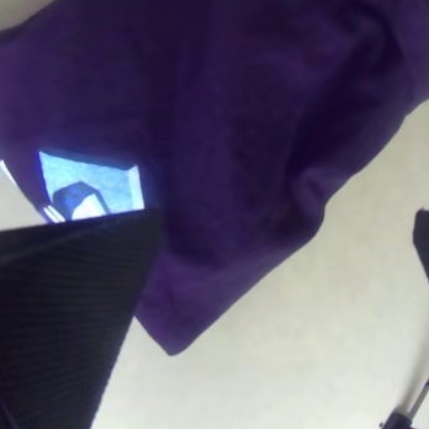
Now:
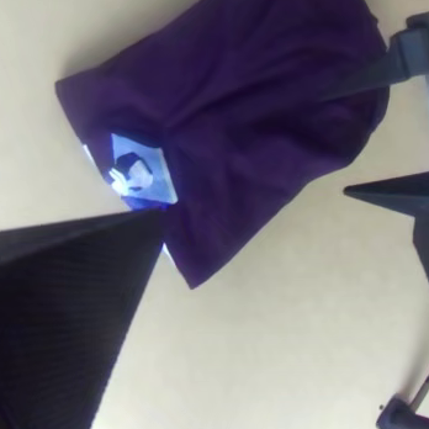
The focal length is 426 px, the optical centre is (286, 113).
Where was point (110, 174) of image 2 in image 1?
[45, 210]
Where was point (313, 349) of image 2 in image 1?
[315, 381]
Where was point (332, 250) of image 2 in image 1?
[338, 264]
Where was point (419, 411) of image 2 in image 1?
[416, 421]
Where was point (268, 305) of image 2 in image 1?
[264, 343]
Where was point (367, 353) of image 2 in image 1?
[371, 372]
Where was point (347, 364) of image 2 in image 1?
[349, 388]
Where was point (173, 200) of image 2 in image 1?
hidden
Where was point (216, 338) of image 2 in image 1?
[203, 393]
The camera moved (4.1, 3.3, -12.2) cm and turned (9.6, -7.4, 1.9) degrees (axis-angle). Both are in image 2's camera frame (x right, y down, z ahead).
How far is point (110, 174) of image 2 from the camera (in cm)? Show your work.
In image 1: (45, 210)
Lens distortion: too large to triangulate
Depth by eye ≈ 29.9 cm
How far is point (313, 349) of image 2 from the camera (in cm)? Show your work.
In image 1: (315, 381)
Lens distortion: too large to triangulate
Depth by eye ≈ 37.7 cm
